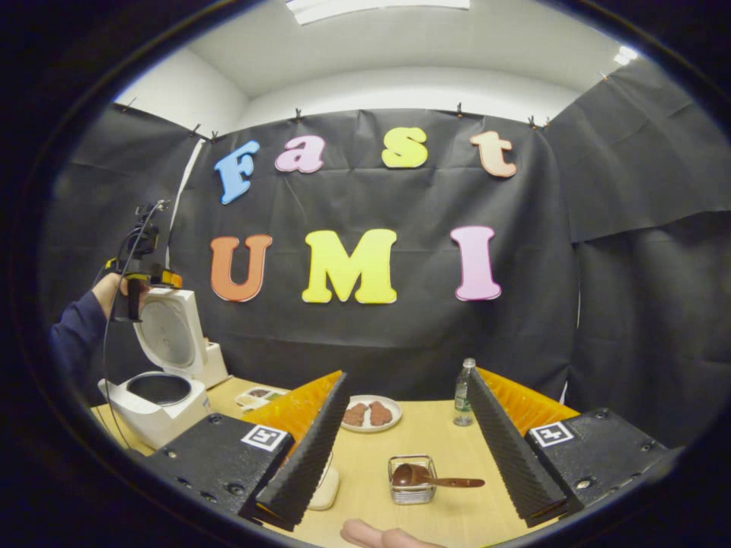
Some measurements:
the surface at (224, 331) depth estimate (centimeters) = 88.6
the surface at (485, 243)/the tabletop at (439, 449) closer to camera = tabletop at (439, 449)
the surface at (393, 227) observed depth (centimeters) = 87.8
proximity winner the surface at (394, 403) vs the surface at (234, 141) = surface at (394, 403)
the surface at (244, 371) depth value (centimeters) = 86.5
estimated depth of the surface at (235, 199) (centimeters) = 95.2
